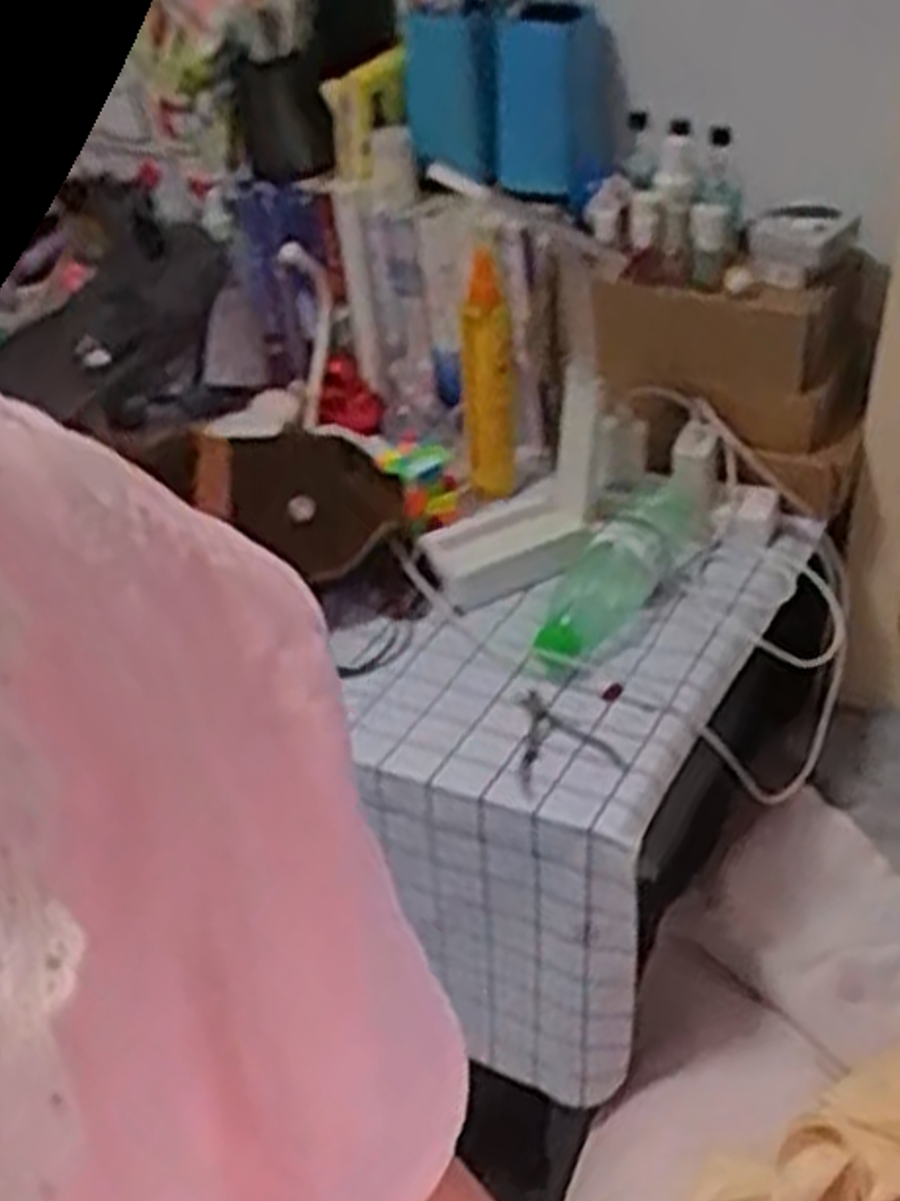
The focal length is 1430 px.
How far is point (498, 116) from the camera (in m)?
1.21
